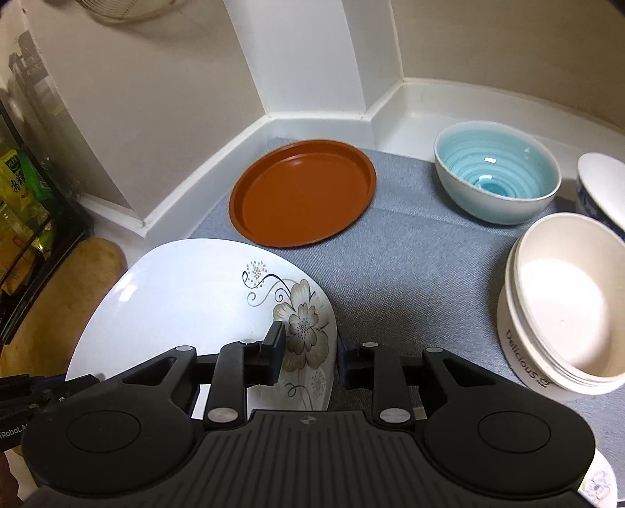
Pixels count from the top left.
Question: I want the one farther from the camera, the surface at (266,391) or the surface at (124,237).
Answer: surface at (124,237)

Question: The surface at (390,179) is how far from the camera? Measure in centimetres. Digits only.
Answer: 28.2

Question: What is the depth value of the surface at (145,290)? Measure in centimetres. Digits only.
Answer: 19.0

Question: closer one? the surface at (436,61) / the surface at (118,301)
Answer: surface at (118,301)

Question: How much distance separates the camera from the surface at (113,435)? Measure in centimetres. Digits only.
Answer: 4.2

Question: Please give distance of the surface at (436,61) from the surface at (390,179). Measure in centimetres. Digits only.
Answer: 22.5

Question: Measure the straight-line distance from the surface at (113,435) to the surface at (124,237). Measure in centimetres. Digits only.
Answer: 35.9

